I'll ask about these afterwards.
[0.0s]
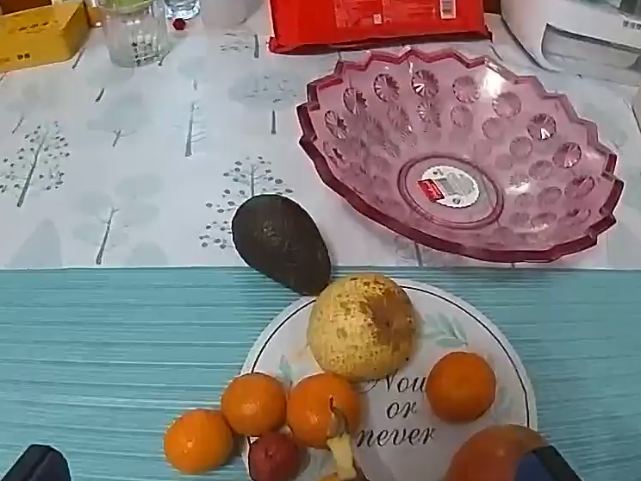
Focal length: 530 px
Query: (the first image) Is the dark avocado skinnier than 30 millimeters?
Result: No.
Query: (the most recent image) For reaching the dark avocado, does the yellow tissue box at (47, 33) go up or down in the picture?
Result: Down.
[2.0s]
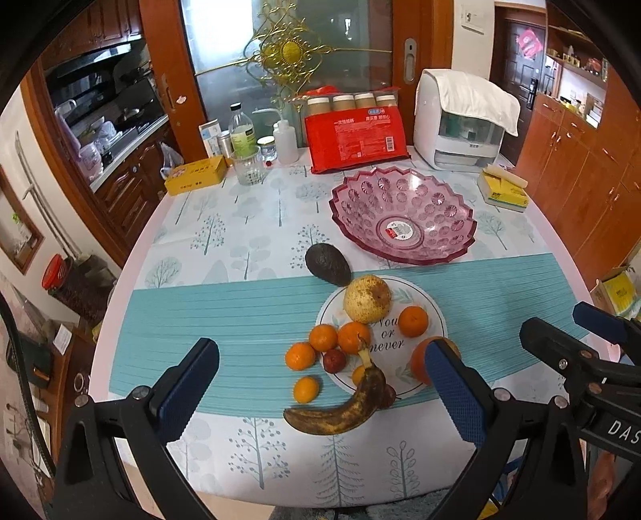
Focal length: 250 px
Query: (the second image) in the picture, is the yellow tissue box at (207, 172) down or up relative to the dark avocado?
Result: Up.
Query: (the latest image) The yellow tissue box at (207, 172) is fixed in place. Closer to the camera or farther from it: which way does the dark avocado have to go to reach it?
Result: Farther.
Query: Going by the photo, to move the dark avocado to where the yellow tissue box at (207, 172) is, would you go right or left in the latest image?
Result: Left.
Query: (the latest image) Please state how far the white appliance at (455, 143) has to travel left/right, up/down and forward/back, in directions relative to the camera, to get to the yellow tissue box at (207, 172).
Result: 679 millimeters left, 63 millimeters down, 87 millimeters forward.
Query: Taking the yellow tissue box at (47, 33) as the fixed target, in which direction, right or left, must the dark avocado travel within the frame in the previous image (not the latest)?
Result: Left.
